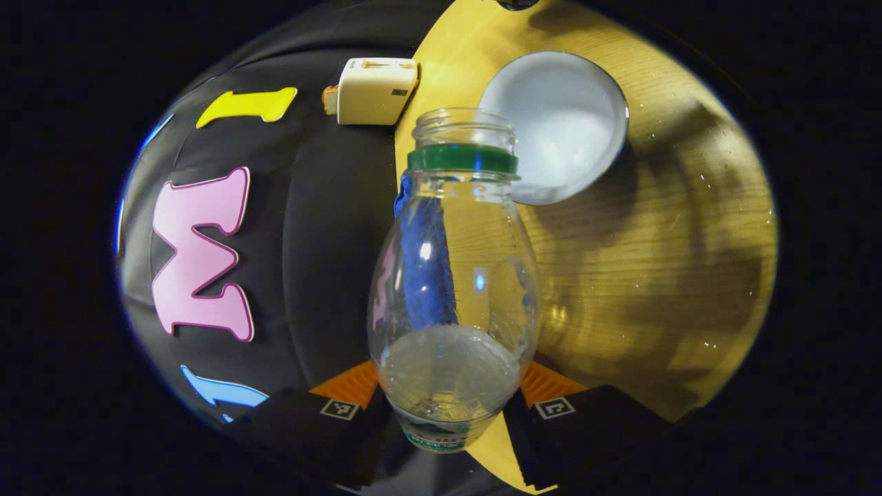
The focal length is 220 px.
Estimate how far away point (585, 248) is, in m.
0.129
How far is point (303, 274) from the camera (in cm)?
34.5
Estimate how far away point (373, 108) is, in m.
0.381
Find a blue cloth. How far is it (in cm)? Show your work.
Pixel: (427, 277)
Edge pixels: (403, 265), (449, 259)
Size in the image = sqrt((449 - 403)^2 + (265 - 259)^2) = 46 px
Physical size: about 1.5 cm
Distance from the camera = focal length * physical size / size in the image = 220 * 1.5 / 46 = 7.2 cm
